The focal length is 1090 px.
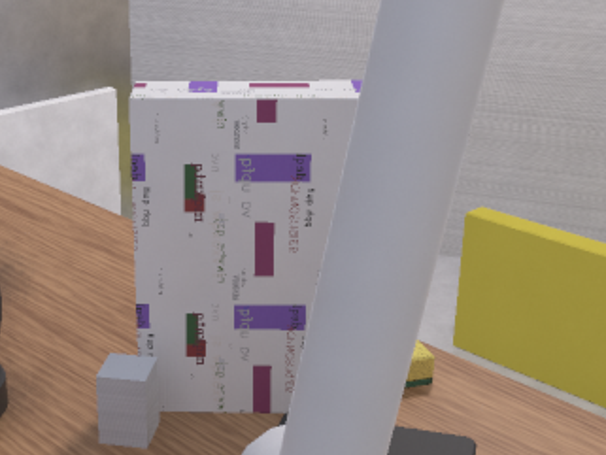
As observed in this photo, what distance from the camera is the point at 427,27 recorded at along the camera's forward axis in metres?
0.523

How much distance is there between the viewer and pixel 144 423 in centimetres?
87.5

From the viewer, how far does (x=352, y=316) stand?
56.1cm

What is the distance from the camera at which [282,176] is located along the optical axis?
0.866 metres

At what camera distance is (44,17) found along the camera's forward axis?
85.22 inches

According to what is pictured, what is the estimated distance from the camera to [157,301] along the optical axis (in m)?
0.900

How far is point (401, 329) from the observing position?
56.6cm

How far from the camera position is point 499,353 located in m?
2.741
